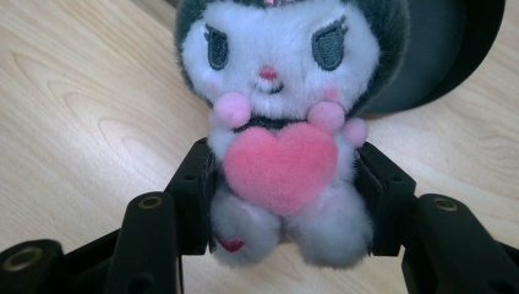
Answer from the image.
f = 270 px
Prompt: For a 1 centimeter opening, is the pink felt heart narrow enough? Answer yes or no.
Response: No.

Prompt: Could you estimate how far the small plush toy is from the camera?
Response: Around 5.7 centimeters.

Prompt: At what distance from the camera does the pink felt heart appear?
Response: Around 5.9 centimeters.

